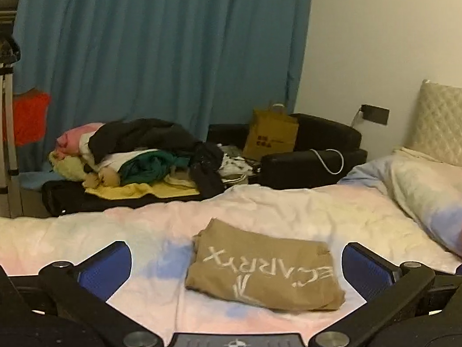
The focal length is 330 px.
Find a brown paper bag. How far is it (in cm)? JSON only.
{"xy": [270, 133], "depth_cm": 182.1}
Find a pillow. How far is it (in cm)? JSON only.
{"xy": [432, 207], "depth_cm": 80.0}
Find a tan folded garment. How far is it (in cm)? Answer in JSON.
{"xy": [264, 273], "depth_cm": 51.0}
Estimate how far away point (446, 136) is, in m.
1.207
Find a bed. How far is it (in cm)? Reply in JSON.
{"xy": [15, 247], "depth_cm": 49.3}
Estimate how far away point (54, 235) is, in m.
0.561
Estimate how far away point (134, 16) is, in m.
1.510
